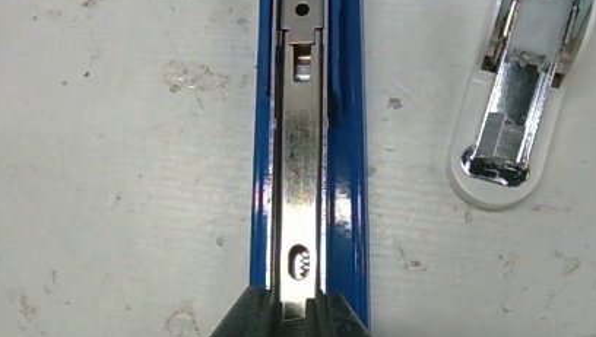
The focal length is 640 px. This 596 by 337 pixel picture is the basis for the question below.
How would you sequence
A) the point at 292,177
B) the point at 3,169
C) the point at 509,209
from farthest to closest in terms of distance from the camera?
the point at 3,169 > the point at 509,209 > the point at 292,177

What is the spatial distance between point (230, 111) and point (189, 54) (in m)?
0.024

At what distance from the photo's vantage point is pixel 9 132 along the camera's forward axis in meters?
0.216

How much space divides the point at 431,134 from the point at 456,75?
0.021 metres

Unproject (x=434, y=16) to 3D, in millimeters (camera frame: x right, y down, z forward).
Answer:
(43, -48, 205)

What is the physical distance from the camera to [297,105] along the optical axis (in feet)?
0.569

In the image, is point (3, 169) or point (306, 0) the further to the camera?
point (3, 169)

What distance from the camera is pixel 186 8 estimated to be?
0.217m

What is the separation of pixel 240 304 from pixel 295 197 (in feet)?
0.139

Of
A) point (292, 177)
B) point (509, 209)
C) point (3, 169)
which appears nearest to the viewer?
point (292, 177)

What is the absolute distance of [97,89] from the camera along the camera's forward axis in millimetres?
215

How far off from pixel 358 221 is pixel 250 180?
3.8cm

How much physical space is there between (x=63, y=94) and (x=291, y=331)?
0.119m

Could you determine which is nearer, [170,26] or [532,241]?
[532,241]

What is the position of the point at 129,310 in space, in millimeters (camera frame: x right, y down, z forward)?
(-53, 45, 198)

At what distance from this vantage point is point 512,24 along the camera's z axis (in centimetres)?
17.8

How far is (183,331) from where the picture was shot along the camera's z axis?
7.66 inches

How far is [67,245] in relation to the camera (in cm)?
20.5

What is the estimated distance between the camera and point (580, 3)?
0.175 meters

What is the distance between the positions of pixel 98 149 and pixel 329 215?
0.084 m

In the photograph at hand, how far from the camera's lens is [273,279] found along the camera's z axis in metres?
0.160

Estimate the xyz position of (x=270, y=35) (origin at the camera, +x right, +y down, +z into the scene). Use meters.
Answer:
(-0.008, -0.040, 0.196)

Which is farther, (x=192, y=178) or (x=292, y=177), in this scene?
(x=192, y=178)
